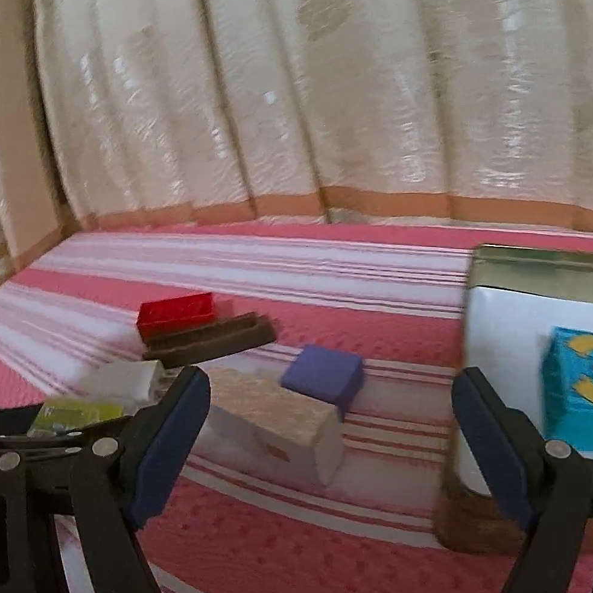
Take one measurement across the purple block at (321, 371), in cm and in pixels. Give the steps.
Physical size: about 4.2 cm
Opposite edges: (296, 358), (358, 392)
Apparent size = sqrt((358 - 296)^2 + (392 - 358)^2) = 71 px
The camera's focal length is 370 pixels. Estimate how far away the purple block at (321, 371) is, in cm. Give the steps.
Distance = focal length * physical size / apparent size = 370 * 4.2 / 71 = 21.9 cm
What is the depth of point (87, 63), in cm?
39.8
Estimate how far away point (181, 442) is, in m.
0.09
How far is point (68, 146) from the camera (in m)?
0.49
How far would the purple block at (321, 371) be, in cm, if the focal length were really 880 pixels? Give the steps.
Distance = focal length * physical size / apparent size = 880 * 4.2 / 71 = 52.1 cm
